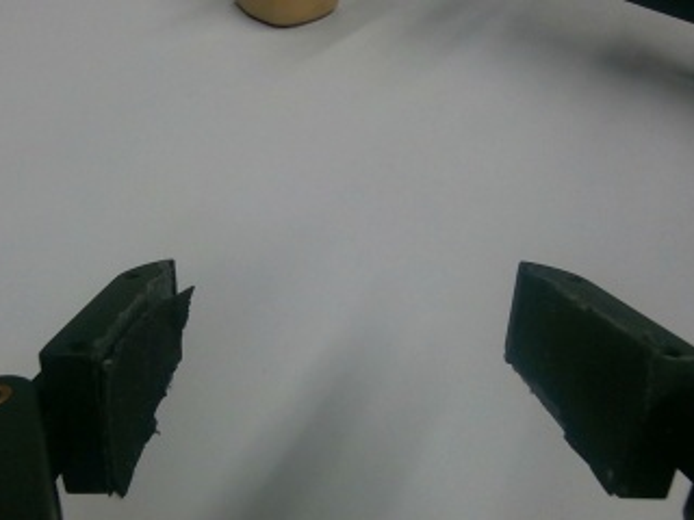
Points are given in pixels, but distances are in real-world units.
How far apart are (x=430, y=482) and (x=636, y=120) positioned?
29.8cm

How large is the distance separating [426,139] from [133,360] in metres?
0.241

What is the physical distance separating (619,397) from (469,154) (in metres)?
0.223

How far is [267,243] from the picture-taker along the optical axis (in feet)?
0.698

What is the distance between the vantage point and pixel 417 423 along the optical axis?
0.578 feet

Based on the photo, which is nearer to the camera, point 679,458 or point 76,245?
point 679,458

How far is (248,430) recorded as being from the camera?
16.1 centimetres

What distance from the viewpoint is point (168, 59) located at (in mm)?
284

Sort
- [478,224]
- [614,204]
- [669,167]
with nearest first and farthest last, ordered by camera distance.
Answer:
[478,224] < [614,204] < [669,167]

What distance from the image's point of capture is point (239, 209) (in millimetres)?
222

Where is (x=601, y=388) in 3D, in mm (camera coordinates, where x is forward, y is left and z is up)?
(80, -41, -21)

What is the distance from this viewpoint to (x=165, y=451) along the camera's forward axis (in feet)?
0.496

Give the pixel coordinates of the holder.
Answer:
[285,11]

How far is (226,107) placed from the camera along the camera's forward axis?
0.873 ft

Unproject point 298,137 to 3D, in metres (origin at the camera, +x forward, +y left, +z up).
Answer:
(0.261, 0.028, 0.068)

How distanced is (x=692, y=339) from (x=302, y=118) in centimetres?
22.3

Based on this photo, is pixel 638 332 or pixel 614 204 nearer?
pixel 638 332

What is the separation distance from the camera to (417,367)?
0.626ft
